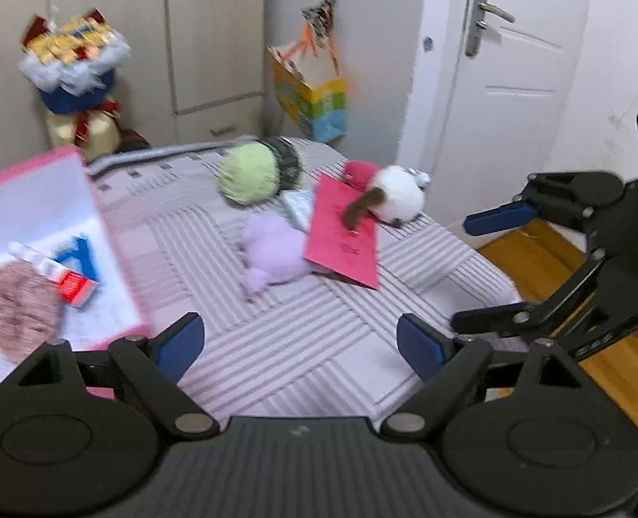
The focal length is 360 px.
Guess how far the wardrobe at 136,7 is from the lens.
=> 739 millimetres
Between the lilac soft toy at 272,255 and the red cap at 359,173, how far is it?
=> 217 millimetres
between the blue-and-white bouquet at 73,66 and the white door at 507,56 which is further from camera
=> the white door
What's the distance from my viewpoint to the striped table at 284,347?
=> 321 millimetres
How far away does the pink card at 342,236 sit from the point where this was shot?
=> 413 millimetres
